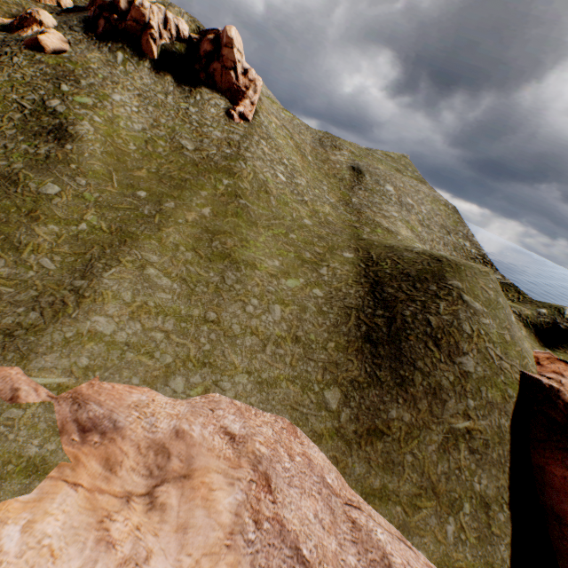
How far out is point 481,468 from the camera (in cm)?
1894

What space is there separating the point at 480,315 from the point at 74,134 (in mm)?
39582

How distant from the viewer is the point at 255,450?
1484 centimetres

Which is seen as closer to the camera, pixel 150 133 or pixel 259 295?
pixel 259 295

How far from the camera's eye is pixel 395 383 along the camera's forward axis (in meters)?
20.3

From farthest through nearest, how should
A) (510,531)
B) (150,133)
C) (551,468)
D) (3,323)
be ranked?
(150,133) → (551,468) → (510,531) → (3,323)

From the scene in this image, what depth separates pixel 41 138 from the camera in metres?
25.5

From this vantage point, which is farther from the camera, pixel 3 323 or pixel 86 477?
pixel 3 323

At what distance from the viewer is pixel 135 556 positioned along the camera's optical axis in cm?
1109

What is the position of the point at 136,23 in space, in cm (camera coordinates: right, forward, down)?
(-1871, 3597, -3299)

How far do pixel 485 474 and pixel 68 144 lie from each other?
137 ft

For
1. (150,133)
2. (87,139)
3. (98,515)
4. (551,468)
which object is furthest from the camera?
(150,133)

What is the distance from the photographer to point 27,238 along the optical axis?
1958cm

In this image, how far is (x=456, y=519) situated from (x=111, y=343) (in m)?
23.2

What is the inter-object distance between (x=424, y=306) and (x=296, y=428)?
47.0ft

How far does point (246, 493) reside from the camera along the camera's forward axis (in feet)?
44.3

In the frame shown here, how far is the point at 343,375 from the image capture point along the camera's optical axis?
68.0 ft

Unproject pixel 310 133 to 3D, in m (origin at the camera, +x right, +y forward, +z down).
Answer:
(5.61, 60.81, -32.21)

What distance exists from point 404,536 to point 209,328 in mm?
16587

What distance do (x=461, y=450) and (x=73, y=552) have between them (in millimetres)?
21586

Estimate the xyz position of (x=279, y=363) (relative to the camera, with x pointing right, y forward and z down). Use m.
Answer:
(-0.35, 20.19, 5.65)

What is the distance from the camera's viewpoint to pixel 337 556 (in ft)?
43.0

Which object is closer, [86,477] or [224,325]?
[86,477]
